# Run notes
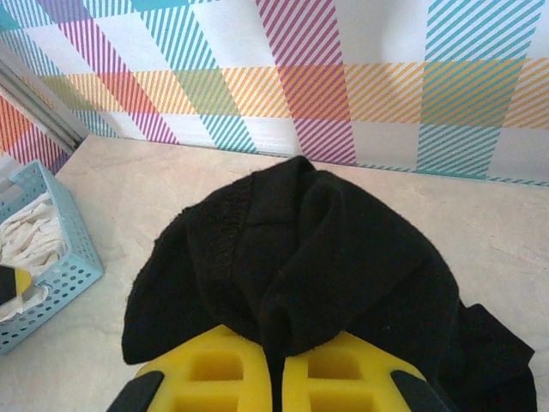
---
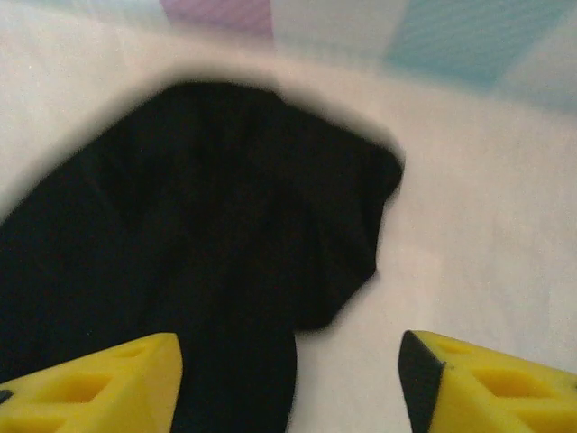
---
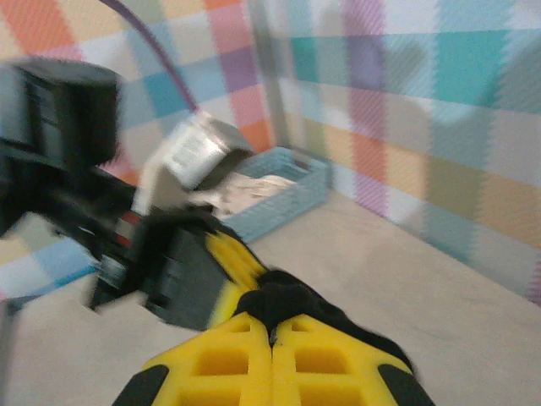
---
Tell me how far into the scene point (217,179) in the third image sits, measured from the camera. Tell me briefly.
Roughly 8.5 inches from the viewpoint.
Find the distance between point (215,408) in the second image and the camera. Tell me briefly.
About 8.4 inches from the camera.
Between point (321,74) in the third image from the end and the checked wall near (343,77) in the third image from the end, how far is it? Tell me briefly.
Looks like 1.1 inches.
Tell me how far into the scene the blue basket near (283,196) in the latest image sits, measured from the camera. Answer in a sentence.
I'd estimate 26.9 inches.
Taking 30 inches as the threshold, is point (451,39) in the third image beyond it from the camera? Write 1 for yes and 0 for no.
0
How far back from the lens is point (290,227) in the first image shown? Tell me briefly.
3.1 inches, roughly.
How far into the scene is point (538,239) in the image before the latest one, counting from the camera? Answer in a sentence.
It's about 9.8 inches away.
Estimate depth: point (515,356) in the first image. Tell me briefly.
Maybe 12.1 inches.
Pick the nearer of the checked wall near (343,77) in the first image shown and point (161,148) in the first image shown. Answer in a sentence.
That's the checked wall near (343,77) in the first image shown.
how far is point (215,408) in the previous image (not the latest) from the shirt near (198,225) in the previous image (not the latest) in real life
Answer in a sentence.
It's about 4.5 inches.
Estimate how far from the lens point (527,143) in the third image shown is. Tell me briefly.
Looks like 15.2 inches.
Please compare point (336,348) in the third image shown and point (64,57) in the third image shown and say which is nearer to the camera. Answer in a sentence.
The nearer one is point (336,348) in the third image shown.
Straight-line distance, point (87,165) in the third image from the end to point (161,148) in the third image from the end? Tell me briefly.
Close to 7.2 inches.
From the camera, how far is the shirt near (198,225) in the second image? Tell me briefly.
Estimated at 9.4 inches.
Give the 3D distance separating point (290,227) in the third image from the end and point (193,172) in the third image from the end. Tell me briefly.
roughly 21.7 inches
